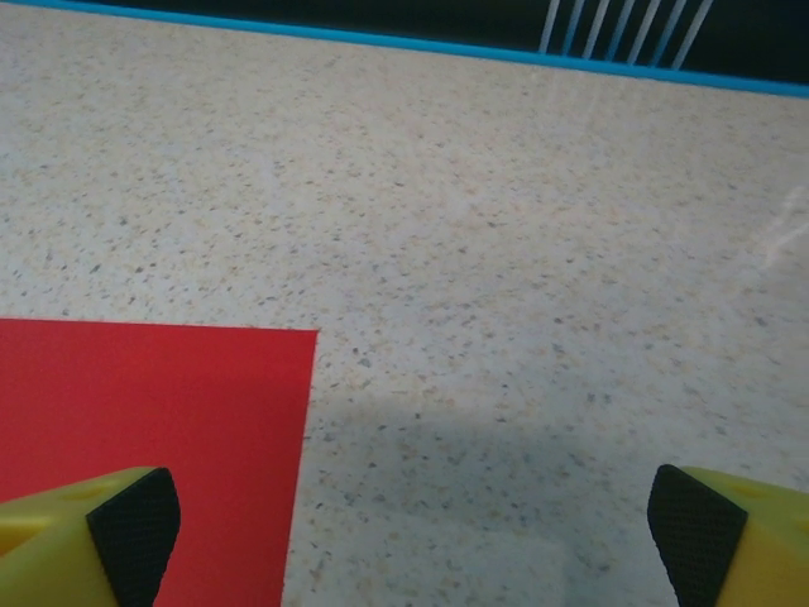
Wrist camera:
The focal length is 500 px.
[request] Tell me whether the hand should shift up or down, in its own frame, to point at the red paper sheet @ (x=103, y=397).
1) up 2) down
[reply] 2) down
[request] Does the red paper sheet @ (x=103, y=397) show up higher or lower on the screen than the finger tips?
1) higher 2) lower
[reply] 1) higher
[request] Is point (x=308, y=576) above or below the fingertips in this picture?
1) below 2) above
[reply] 1) below
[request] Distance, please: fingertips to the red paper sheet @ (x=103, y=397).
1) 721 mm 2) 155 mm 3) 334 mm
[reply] 2) 155 mm
